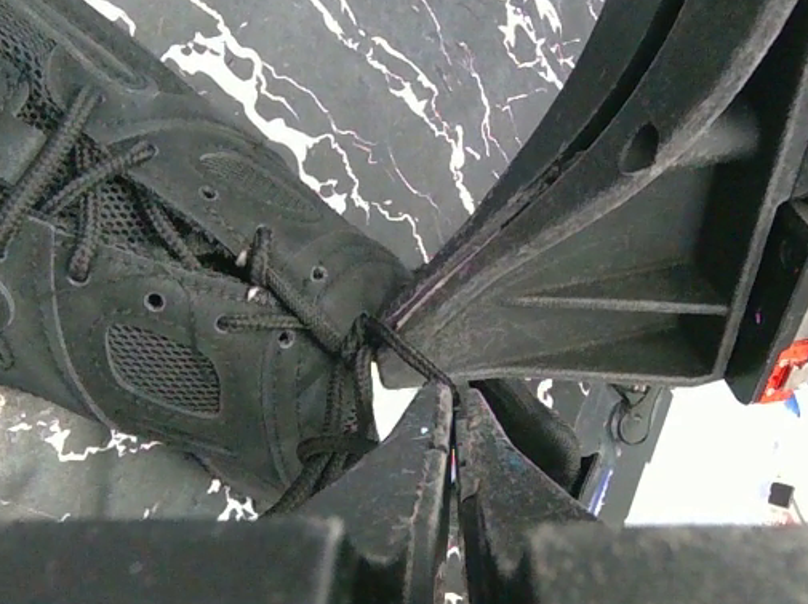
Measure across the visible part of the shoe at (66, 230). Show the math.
Actual size ~ 8.5 cm
Opposite edges: (12, 385), (133, 41)
Size in pixels = sqrt((133 - 12)**2 + (385 - 41)**2) = 365 px
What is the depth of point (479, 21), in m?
0.344
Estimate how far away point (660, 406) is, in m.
0.562
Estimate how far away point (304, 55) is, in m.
0.267
